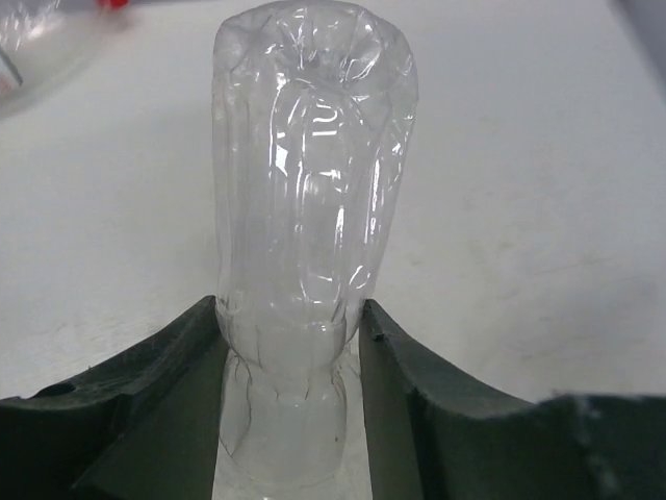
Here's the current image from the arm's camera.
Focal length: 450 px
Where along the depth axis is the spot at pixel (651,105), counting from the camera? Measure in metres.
0.543 metres
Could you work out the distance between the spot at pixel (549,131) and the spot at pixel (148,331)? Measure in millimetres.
428 millimetres
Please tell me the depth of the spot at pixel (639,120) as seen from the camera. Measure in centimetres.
52.8 centimetres
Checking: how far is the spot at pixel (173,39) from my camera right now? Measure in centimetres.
35.7 centimetres
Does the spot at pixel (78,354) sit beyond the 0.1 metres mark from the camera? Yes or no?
Yes
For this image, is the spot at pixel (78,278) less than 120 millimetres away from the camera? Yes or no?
No
